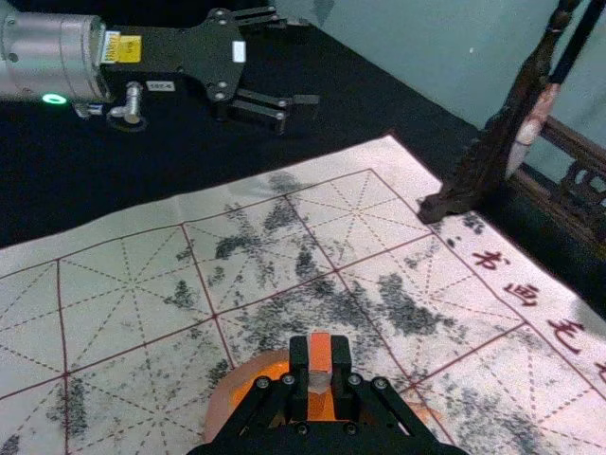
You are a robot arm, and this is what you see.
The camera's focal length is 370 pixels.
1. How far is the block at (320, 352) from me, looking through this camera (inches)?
about 5.8 in
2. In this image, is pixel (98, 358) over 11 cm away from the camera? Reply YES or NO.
YES
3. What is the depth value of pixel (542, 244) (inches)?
about 12.3 in
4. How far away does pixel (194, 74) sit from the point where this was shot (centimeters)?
about 24.8 cm
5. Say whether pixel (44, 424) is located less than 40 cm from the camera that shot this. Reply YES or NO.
YES
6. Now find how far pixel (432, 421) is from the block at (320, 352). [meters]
about 0.118 m
